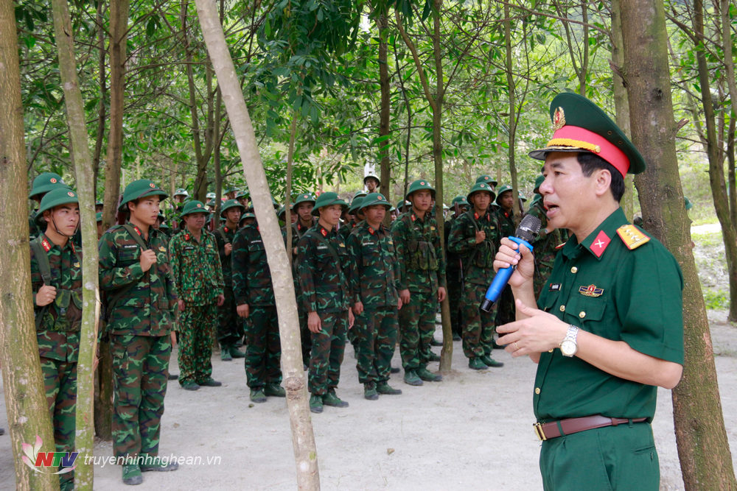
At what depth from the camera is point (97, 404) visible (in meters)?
5.04

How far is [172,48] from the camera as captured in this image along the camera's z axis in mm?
6703

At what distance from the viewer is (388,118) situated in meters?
8.49

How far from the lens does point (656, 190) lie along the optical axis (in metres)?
2.83

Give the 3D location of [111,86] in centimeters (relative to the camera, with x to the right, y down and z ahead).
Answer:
(-211, -131, 492)

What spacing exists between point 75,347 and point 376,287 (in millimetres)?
3235

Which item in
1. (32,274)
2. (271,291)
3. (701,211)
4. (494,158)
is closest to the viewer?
(32,274)

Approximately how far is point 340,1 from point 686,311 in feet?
10.9

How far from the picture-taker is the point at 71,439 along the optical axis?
408 cm

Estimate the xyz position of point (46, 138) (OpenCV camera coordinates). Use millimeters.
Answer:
(-4262, -1413, 7926)

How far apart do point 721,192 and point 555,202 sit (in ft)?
26.5

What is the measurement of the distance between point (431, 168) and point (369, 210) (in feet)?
39.0

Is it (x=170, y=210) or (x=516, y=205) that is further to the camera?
(x=170, y=210)

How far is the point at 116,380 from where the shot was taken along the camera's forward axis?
4457 millimetres

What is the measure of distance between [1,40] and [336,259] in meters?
3.97

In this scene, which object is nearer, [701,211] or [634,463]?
[634,463]

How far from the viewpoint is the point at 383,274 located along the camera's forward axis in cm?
658

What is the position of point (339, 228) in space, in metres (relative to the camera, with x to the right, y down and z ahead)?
(-0.44, -0.25, 8.97)

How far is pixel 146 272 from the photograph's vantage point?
4.67 m

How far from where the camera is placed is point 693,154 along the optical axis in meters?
28.5

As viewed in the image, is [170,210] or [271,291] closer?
[271,291]

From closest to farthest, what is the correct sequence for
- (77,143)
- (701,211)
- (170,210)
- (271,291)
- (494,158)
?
(77,143), (271,291), (170,210), (494,158), (701,211)

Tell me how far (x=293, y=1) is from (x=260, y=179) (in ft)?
9.57
